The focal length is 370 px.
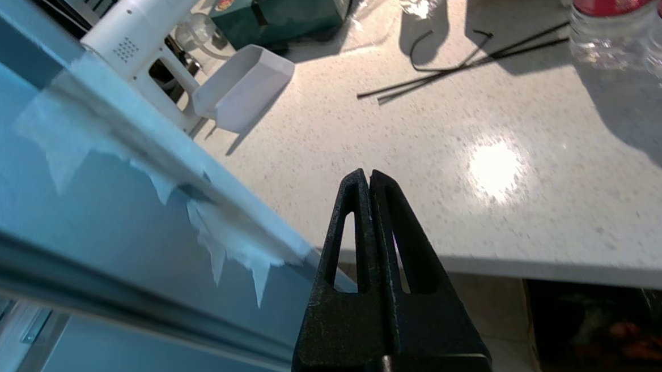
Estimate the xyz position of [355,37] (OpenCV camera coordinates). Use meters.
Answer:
(0.038, -0.227, 0.558)

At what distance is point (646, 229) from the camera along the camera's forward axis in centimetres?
26.2

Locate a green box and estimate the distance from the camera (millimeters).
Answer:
(279, 11), 573 millimeters

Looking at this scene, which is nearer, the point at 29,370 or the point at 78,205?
the point at 78,205

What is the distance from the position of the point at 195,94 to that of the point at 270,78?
12.1 cm

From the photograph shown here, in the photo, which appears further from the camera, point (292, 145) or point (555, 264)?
point (292, 145)

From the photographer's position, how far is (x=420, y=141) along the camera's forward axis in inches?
15.66

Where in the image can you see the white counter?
[427,158]

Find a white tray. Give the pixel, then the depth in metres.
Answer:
[243,88], 0.529 metres

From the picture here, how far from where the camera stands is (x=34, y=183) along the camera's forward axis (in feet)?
0.34

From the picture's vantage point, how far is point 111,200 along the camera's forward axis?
123mm

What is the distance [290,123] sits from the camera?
1.692ft

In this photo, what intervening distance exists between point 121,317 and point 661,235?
34.3 cm

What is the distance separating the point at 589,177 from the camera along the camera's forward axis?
0.983 feet

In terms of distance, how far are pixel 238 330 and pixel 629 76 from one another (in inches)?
15.76

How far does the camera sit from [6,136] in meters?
0.10

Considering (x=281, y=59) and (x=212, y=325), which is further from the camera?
(x=281, y=59)

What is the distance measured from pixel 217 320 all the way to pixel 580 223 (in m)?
0.28

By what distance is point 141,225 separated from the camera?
132mm

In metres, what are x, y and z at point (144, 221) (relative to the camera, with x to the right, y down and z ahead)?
(-0.068, 0.013, 0.133)
